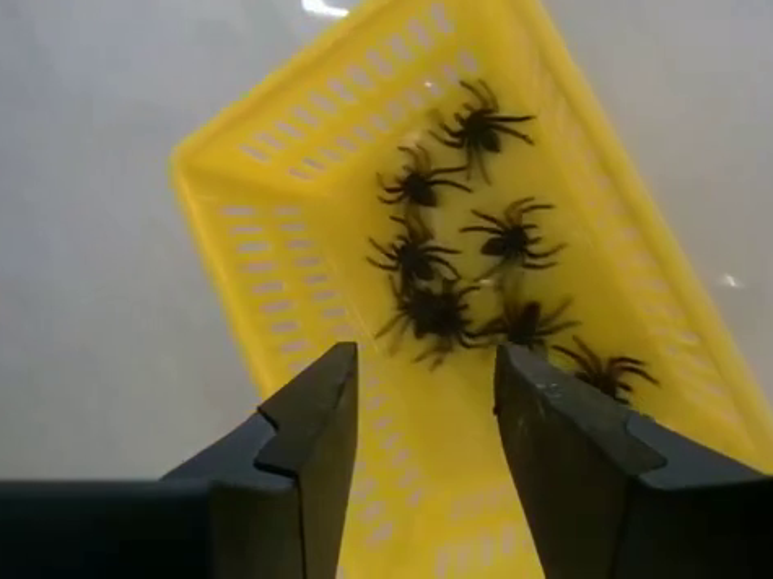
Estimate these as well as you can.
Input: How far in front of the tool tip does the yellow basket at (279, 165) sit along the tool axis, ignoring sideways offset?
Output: Something like 0.088 meters.
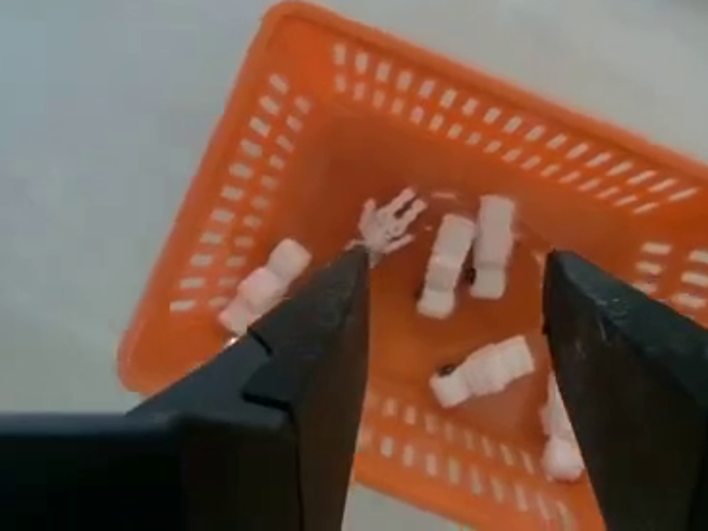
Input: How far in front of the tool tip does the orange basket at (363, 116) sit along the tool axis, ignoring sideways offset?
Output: Something like 0.119 meters.
